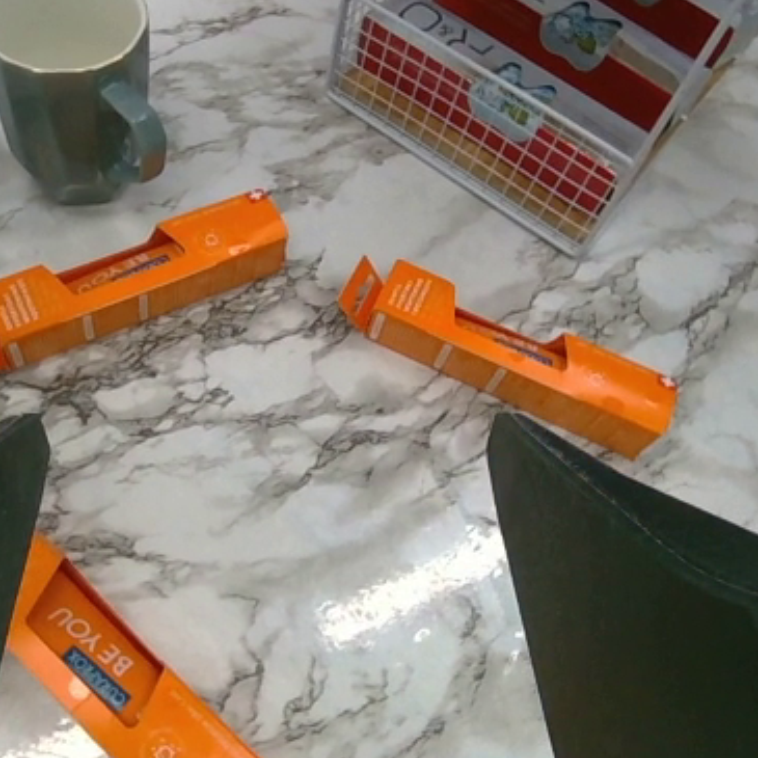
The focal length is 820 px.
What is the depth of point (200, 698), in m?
0.316
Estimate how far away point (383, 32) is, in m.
0.506
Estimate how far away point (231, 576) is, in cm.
37.3
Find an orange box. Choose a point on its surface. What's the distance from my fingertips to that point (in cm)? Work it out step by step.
Where the fingertips would meet: pixel (259, 432), depth ≈ 14.9 cm
Orange box: pixel (133, 684), depth ≈ 32.0 cm
Ahead = object depth - fingertip depth = 32.0 - 14.9 = 17.1 cm
Right of the fingertips ≈ -5.7 cm
Down from the fingertips ≈ 12.1 cm
Straight-line distance = √(ahead² + right² + down²) = √(17.1² + (-5.7)² + 12.1²) = 21.7 cm
